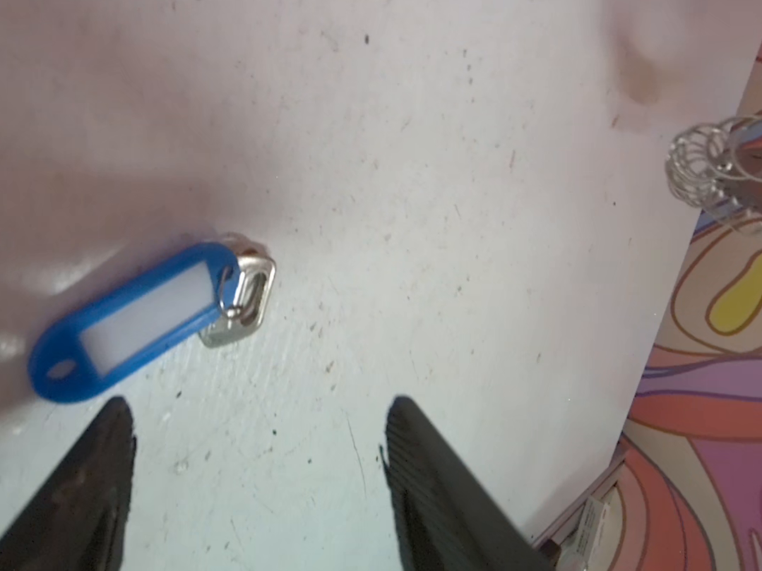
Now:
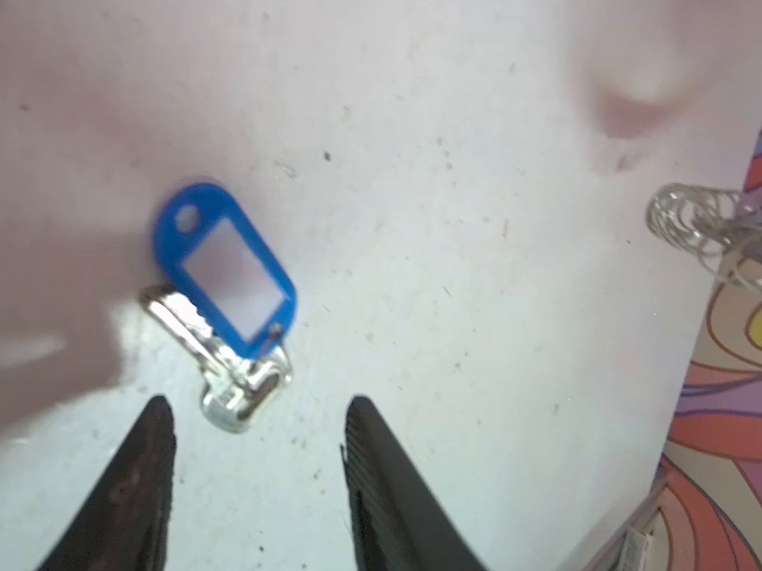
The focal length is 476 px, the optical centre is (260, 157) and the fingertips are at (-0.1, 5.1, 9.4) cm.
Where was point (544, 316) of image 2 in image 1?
[537, 259]
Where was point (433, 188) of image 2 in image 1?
[454, 100]
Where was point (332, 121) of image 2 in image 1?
[374, 4]
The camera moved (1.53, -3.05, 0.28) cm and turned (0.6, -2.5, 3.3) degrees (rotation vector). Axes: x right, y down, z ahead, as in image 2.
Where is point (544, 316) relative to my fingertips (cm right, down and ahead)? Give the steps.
Same point in image 1: (537, 259)
Lens distortion: small
Without the rotation = (537, 259) rotated by (-0.6, 2.5, -3.3) degrees = (572, 250)
Parallax in y = 250 - 316 = -66 px
Pixels from centre = 250 - 157 = 93 px
Depth = (focal length · move down - pixels from centre · move ahead) / parallax = (476 · (-3.05) - 93 · 0.28) / (-66) = (-1451.8 - 26.04) / (-66) = -1477.84 / (-66) = 22.4 cm
Right of the camera ≈ 13.4 cm
Down from the camera ≈ 7.0 cm
Offset = (right, down, depth) - fingertips = (13.4, 7.0, 22.4) - (-0.1, 5.1, 9.4) = (13.5, 1.9, 13.0) cm
Between the fingers? no
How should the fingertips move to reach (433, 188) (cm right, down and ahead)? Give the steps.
Same point in image 1: (454, 100)
Lens distortion: small
Without the rotation = (454, 100) rotated by (-0.6, 2.5, -3.3) degrees = (475, 92)
Parallax in y = 92 - 188 = -96 px
Pixels from centre = 92 - 157 = -65 px
Depth = (focal length · move down - pixels from centre · move ahead) / parallax = (476 · (-3.05) - (-65) · 0.28) / (-96) = (-1451.8 - (-18.2)) / (-96) = -1433.6 / (-96) = 14.9 cm
Right of the camera = (x - centre x) · depth / focal length = (433 - 260) · 14.9 / 476 = 5.4 cm
Down from the camera = (y - centre y) · depth / focal length = (188 - 157) · 14.9 / 476 = 1.0 cm
Offset = (right, down, depth) - fingertips = (5.4, 1.0, 14.9) - (-0.1, 5.1, 9.4) = (5.5, -4.1, 5.5) cm
Between the fingers? no
